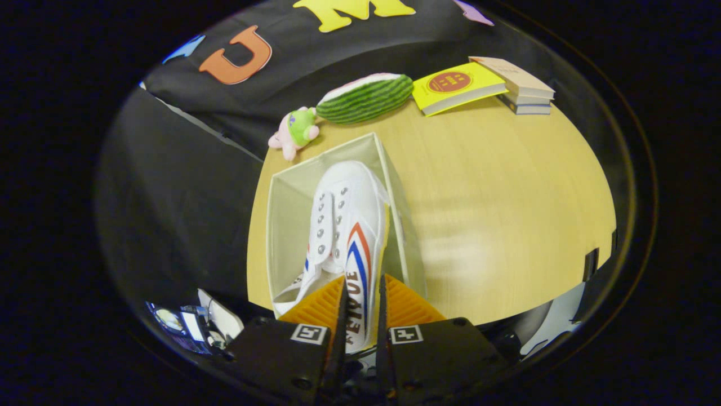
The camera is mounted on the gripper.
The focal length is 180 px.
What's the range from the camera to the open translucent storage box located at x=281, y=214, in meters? 0.273 meters.
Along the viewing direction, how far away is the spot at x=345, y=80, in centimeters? 52.8 centimeters.
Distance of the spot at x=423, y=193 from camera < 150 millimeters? No.
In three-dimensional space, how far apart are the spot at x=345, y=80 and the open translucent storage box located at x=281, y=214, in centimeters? 62.1 centimeters.
